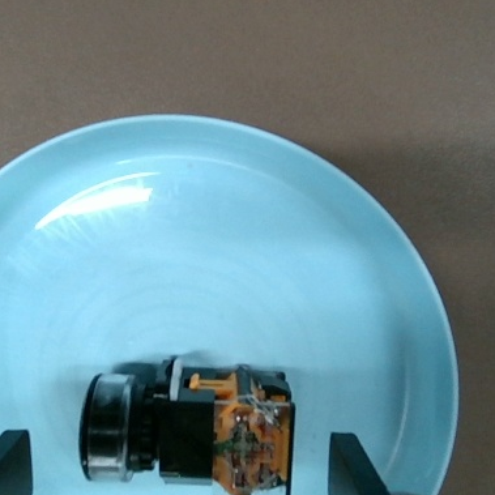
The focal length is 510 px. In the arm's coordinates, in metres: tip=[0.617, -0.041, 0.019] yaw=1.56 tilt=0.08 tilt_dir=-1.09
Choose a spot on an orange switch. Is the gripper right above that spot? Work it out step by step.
Orange switch: pixel (216, 429)
Where the gripper would land: (180, 460)
Offset right in the picture ≈ 0.013 m
Offset up in the picture ≈ 0.014 m
Picture right, in the arm's axes = (cos(yaw), sin(yaw)) = (cos(1.56), sin(1.56)) = (0.011, 1.000)
Picture up, in the arm's axes = (-sin(yaw), cos(yaw)) = (-1.000, 0.011)
Move = offset right · picture right + offset up · picture up = 0.013 · (0.011, 1.000) + 0.014 · (-1.000, 0.011) = (-0.014, 0.013) m
Target = tip + move = (0.617, -0.041) + (-0.014, 0.013) = (0.603, -0.028) m
Distance to move = √((-0.014)² + 0.013²) = 0.019 m
Lined up (within 0.02 m)? 0.019 < 0.02, so yes
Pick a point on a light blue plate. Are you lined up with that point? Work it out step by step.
Light blue plate: pixel (182, 238)
Where the gripper would land: (180, 460)
Offset right in the picture ≈ 0.000 m
Offset up in the picture ≈ 0.071 m
Picture right, in the arm's axes = (cos(yaw), sin(yaw)) = (cos(1.56), sin(1.56)) = (0.011, 1.000)
Picture up, in the arm's axes = (-sin(yaw), cos(yaw)) = (-1.000, 0.011)
Move = offset right · picture right + offset up · picture up = 0.000 · (0.011, 1.000) + 0.071 · (-1.000, 0.011) = (-0.071, 0.001) m
Target = tip + move = (0.617, -0.041) + (-0.071, 0.001) = (0.546, -0.040) m
Distance to move = √((-0.071)² + 0.001²) = 0.071 m
Lined up (within 0.02 m)? 0.071 ≥ 0.02, so no
